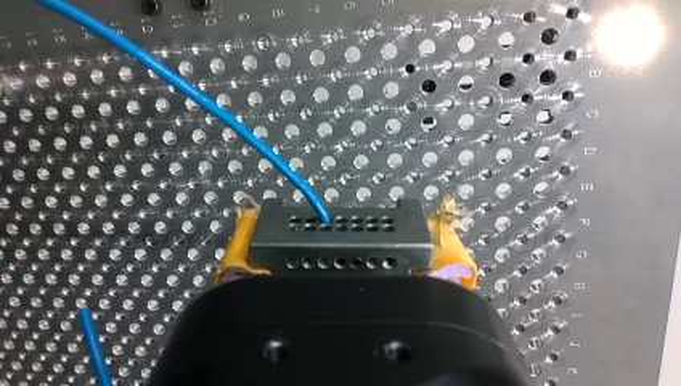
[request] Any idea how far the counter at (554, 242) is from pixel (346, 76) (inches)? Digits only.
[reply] 6.1
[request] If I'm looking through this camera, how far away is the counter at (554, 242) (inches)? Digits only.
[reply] 11.0
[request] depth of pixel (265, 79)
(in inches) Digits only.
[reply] 11.1
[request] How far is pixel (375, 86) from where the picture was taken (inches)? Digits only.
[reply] 10.7
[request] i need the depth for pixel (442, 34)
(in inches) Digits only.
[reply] 10.0
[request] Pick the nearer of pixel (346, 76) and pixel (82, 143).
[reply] pixel (346, 76)
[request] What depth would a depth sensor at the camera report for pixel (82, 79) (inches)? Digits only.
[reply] 11.9
